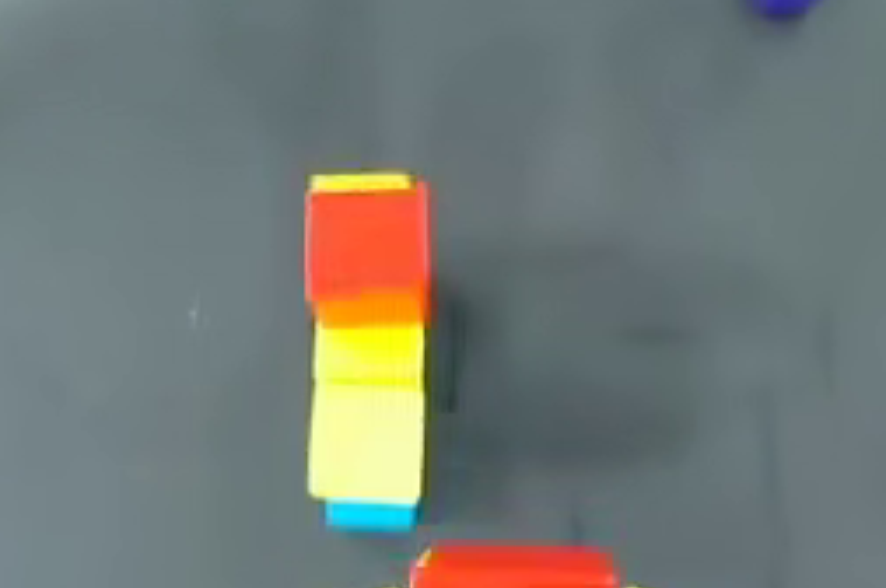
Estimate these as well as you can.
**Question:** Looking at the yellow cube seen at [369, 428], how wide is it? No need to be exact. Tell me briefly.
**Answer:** It measures about 3 centimetres.

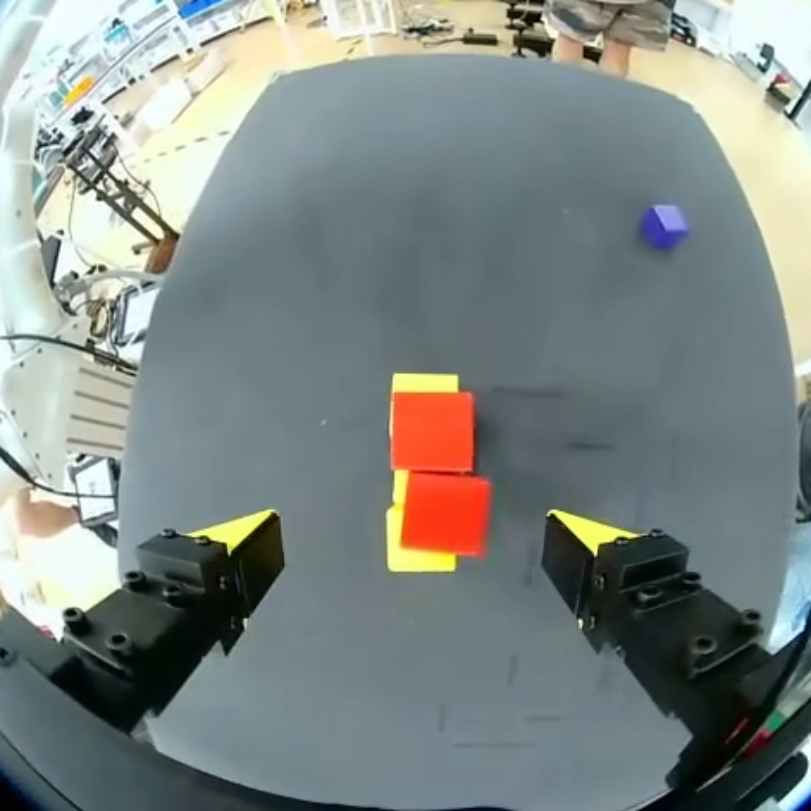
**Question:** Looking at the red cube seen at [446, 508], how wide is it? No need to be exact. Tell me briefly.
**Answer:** It measures about 3 centimetres.

